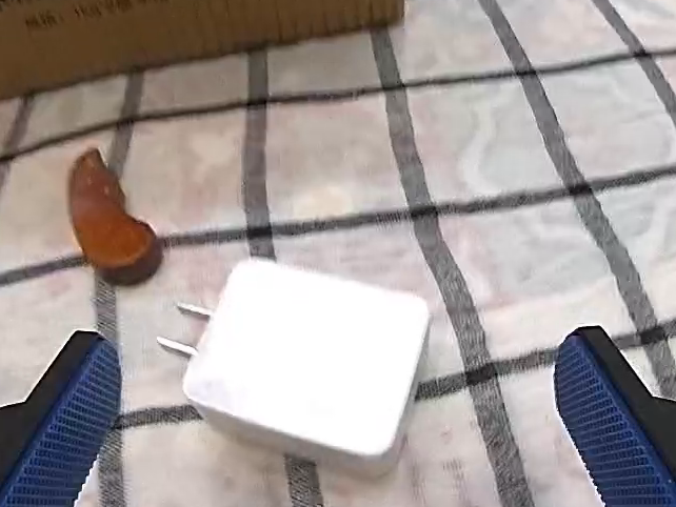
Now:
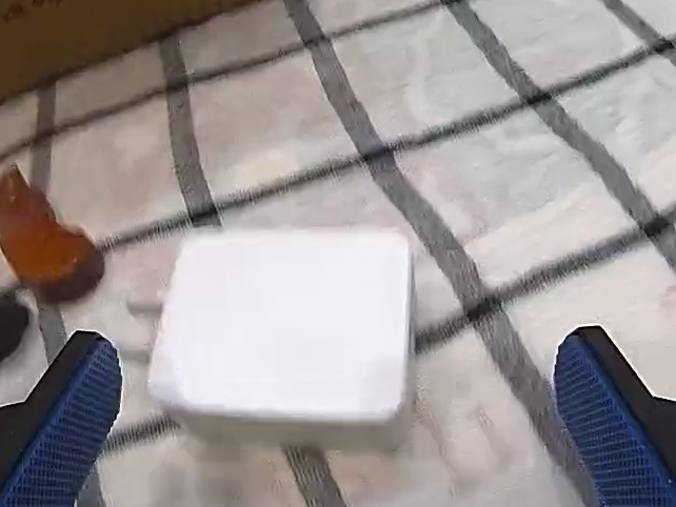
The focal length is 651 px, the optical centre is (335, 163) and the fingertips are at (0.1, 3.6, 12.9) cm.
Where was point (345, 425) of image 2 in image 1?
[337, 451]
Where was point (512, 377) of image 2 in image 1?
[490, 440]
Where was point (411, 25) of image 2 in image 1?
[482, 90]
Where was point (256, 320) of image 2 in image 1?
[285, 345]
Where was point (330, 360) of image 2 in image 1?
[339, 394]
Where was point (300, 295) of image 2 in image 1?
[327, 332]
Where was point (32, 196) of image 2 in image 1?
[107, 180]
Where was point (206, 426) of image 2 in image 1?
[221, 423]
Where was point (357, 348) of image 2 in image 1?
[364, 389]
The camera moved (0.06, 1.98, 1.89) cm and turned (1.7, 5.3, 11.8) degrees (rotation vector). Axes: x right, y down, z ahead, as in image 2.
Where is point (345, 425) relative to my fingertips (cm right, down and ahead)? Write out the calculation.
Match in image 1: (337, 451)
Lens distortion: too large to triangulate
Depth by eye ≈ 11.7 cm
Right of the camera ≈ 0.2 cm
Down from the camera ≈ 5.0 cm
Offset = (right, down, depth) - fingertips = (0.2, 5.0, 11.7) - (0.1, 3.6, 12.9) = (0.1, 1.4, -1.2) cm
Between the fingers? yes
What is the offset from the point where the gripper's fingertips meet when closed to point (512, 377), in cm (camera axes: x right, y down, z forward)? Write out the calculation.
Match in image 1: (490, 440)
Lens distortion: too large to triangulate
Depth by eye ≈ 13.7 cm
Right of the camera ≈ 4.0 cm
Down from the camera ≈ 4.8 cm
Offset = (right, down, depth) - fingertips = (4.0, 4.8, 13.7) - (0.1, 3.6, 12.9) = (3.9, 1.2, 0.8) cm
Between the fingers? maybe
